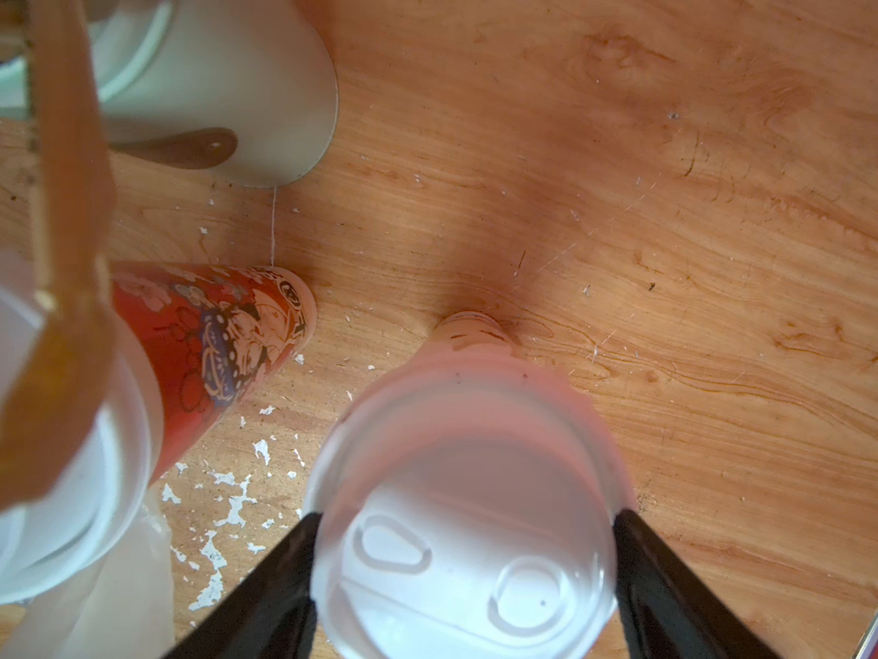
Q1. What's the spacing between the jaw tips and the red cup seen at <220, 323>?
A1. 125 millimetres

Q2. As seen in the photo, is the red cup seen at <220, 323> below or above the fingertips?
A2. above

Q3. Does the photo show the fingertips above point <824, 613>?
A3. yes

